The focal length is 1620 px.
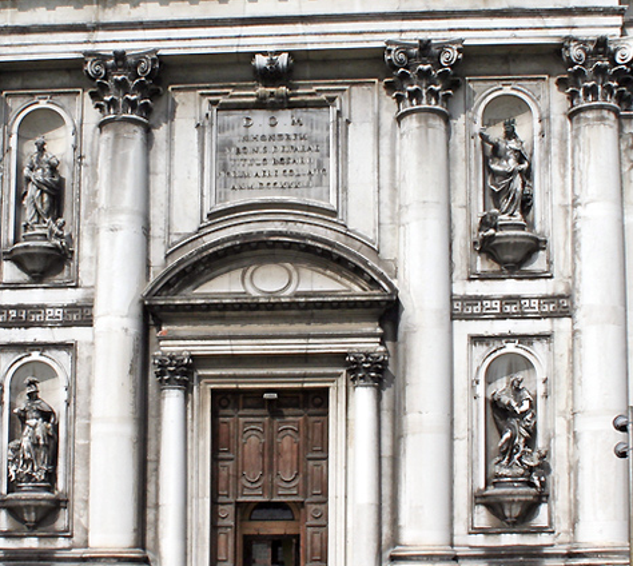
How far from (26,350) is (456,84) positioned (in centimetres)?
1109

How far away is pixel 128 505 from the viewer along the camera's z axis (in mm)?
34183

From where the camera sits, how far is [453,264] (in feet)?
115

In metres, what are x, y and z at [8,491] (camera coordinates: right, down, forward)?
(-6.64, 4.51, 35.11)

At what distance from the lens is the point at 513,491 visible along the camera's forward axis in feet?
111

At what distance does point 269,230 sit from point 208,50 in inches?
169

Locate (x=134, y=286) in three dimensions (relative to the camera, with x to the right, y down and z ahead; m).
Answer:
(-3.93, 0.07, 35.00)

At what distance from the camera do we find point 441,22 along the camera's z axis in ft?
116

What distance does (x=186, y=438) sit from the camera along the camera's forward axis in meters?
34.7

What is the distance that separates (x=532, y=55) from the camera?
1406 inches

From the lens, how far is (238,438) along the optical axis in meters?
35.3

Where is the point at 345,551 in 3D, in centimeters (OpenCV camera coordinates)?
(60, 563, 3422)

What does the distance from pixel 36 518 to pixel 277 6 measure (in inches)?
485

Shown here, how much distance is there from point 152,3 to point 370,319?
8620mm

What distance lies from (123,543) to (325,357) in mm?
5769

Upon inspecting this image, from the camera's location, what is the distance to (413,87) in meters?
35.1

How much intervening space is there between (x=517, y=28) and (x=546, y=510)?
10.4 metres

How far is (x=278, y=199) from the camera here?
35.5 meters
